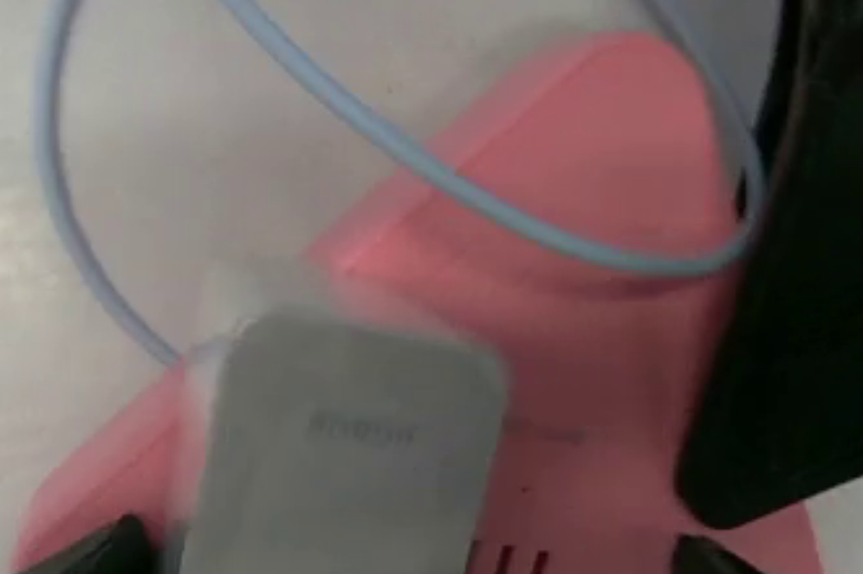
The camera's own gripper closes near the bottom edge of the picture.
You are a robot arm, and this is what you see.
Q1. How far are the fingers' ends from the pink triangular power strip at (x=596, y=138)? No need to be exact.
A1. 7 centimeters

